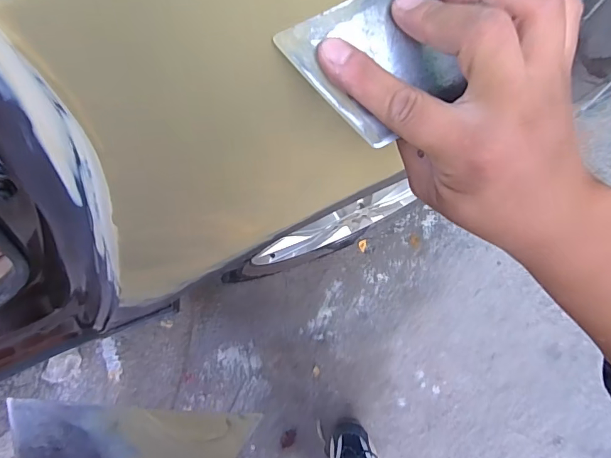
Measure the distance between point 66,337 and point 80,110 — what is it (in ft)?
2.648

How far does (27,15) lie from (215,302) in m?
1.094

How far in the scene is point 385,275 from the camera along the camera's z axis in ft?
3.938

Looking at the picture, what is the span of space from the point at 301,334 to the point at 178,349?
1.064 feet

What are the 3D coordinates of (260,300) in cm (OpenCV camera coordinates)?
(-11.9, 18.8, 118.8)

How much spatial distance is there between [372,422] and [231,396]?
1.186 ft

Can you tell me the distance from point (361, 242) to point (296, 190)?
2.663ft

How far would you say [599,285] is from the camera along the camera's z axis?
0.243 meters

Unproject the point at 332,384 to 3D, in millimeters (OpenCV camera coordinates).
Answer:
(68, 394, 1153)

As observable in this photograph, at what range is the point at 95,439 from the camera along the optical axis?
1.033ft

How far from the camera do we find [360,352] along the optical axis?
116.8 cm

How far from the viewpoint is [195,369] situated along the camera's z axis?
1169mm

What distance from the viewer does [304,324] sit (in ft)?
3.861

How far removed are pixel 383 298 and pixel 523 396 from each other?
1.375ft

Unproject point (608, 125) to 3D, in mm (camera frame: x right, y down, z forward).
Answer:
(846, -292, 1257)

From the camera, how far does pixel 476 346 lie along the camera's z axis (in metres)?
1.178

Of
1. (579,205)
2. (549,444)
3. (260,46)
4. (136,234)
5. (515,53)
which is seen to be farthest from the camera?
(549,444)

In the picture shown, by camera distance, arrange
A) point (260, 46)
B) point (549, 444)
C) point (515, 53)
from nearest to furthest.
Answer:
point (515, 53)
point (260, 46)
point (549, 444)

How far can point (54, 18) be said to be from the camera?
0.526 ft

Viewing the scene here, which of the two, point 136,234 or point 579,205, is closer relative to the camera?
point 579,205

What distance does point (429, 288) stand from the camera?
120.5 cm

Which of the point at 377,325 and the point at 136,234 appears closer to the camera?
the point at 136,234

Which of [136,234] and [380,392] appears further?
[380,392]
